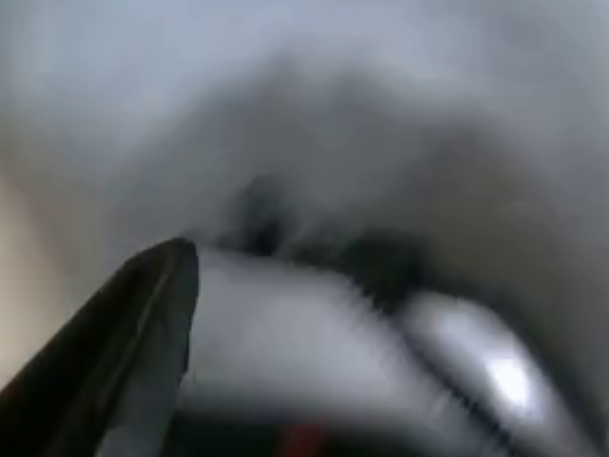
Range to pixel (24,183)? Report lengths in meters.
roughly 0.866 meters
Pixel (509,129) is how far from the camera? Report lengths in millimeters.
roughly 669 millimeters
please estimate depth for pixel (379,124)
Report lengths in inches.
roughly 28.1 inches
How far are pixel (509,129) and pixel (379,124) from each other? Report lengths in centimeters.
roughly 12.1 centimeters
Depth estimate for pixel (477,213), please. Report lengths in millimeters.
roughly 690 millimeters
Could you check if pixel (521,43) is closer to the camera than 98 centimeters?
yes
